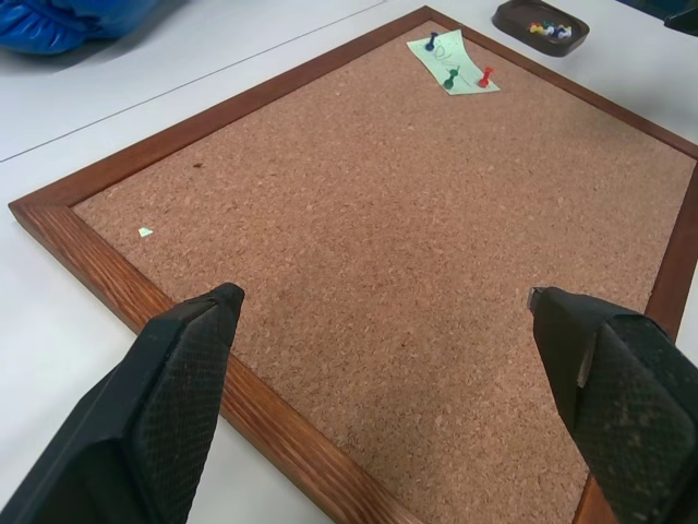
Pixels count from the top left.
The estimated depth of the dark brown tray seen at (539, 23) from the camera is 44.5 cm.
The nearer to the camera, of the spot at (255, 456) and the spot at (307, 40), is the spot at (255, 456).
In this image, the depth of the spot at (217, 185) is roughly 23.5 cm.
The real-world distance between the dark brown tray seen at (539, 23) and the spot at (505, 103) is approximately 18.3 cm.
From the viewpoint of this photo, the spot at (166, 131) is 25.5 cm away.
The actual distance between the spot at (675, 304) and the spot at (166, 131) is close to 31.0 cm.
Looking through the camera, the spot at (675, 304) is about 23.6 cm away.
